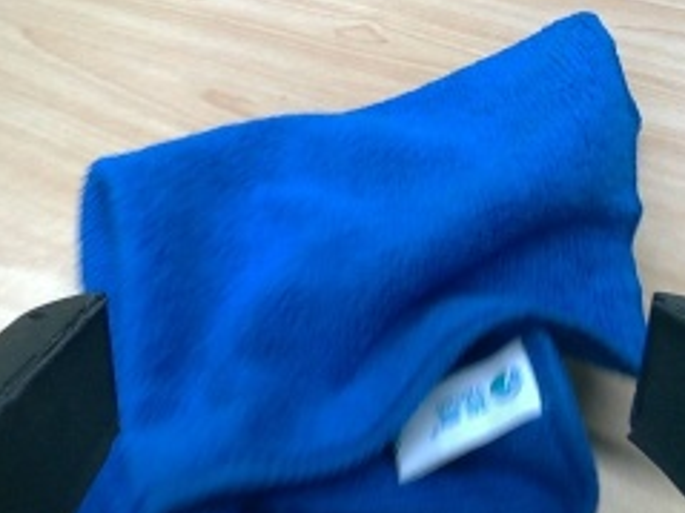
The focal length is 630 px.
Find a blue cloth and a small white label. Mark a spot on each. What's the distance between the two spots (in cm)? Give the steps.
Blue cloth: at (359, 310), depth: about 13.9 cm
Small white label: at (468, 411), depth: about 13.2 cm
Gap in the image plane: about 3.1 cm
Depth gap = 13.9 - 13.2 = 0.7 cm
Total distance = sqrt(gap in the image plane^2 + depth gap^2) = sqrt(3.1^2 + 0.7^2) = 3.2 cm
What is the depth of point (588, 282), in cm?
14.7
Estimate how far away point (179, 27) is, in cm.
25.9
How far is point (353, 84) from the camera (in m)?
0.237
